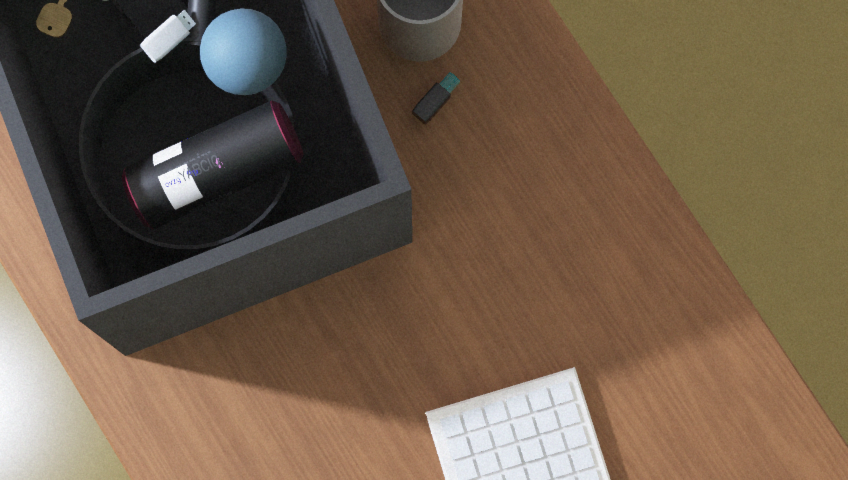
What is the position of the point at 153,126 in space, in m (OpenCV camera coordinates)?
(-0.226, -0.095, 1.554)

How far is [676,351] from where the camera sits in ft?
5.137

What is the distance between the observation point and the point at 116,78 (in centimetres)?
148.8

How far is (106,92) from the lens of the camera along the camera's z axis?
149.1 centimetres

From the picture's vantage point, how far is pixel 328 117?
159.8 cm

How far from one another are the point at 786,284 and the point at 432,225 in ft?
3.030

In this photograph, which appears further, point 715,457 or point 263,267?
point 715,457

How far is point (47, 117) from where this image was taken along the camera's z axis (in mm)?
1565

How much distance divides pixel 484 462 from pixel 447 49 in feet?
1.171

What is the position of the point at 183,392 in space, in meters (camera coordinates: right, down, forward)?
(-0.201, 0.128, 1.559)

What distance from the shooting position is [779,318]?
2.376 m

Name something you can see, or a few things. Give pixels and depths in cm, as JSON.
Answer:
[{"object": "key", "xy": [54, 19], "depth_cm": 161.0}, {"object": "plug", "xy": [435, 98], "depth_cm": 159.0}]

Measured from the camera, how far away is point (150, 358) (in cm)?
156.4

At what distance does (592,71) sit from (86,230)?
452 millimetres

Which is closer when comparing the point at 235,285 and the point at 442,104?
the point at 235,285

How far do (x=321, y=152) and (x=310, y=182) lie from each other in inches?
1.09

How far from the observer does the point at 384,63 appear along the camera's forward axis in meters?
1.610
